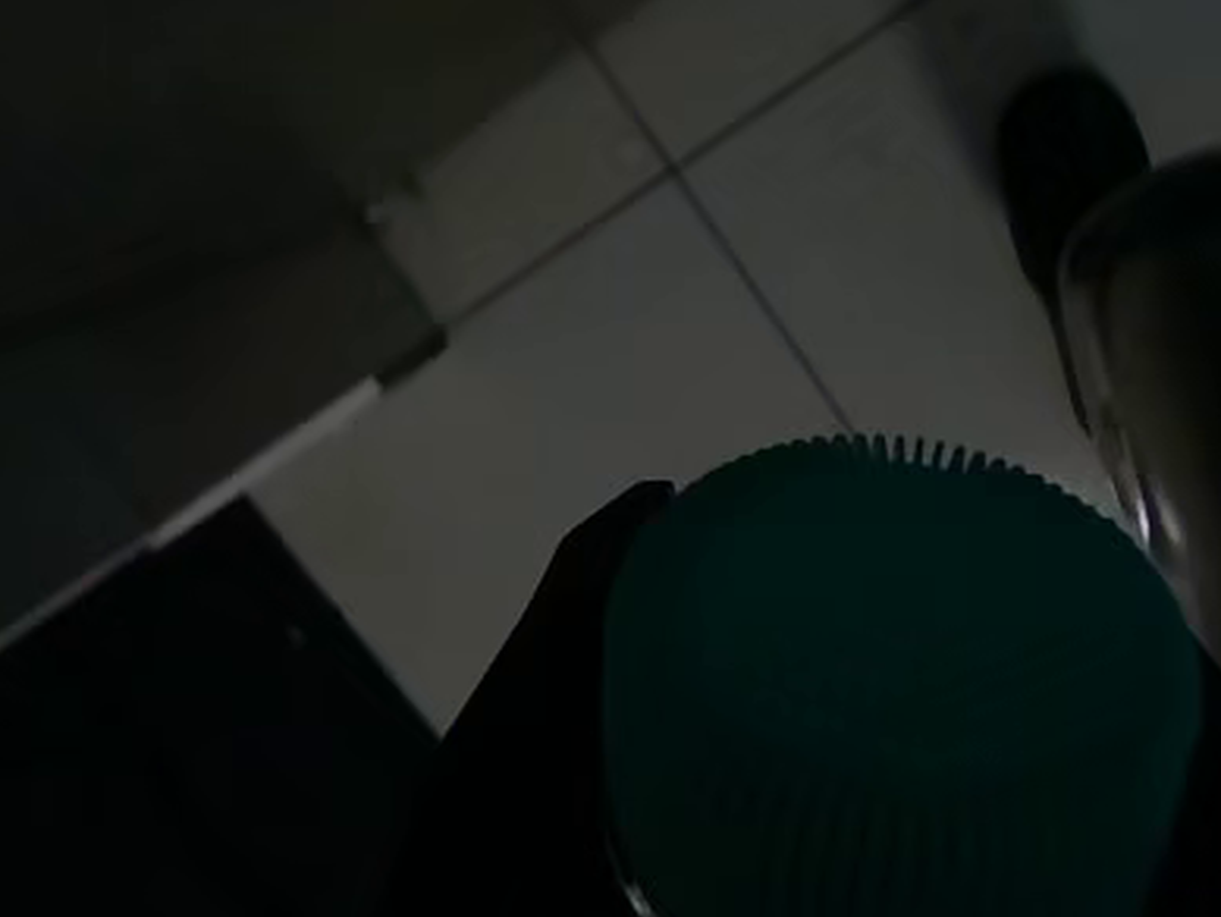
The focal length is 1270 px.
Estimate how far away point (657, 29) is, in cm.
60.8
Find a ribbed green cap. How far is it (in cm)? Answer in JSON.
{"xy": [899, 673], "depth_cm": 6.8}
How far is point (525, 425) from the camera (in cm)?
66.9
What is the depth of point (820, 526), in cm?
7.5
